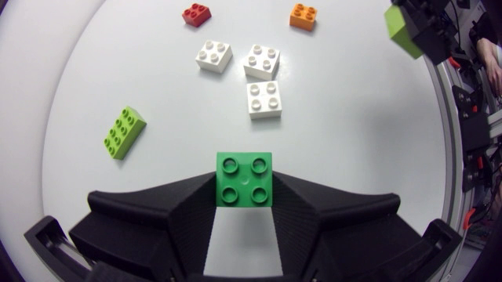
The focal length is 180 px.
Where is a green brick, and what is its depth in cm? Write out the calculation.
Pixel: (245, 178)
Edge pixels: (244, 152), (244, 207)
Span in the image = 207 - 152 = 55 px
Physical span ~ 3.0 cm
Depth = focal length * physical span / span in the image = 180 * 3.0 / 55 = 9.8 cm
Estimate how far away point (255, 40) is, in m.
0.208
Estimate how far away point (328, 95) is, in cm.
17.7
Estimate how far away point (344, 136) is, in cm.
16.4
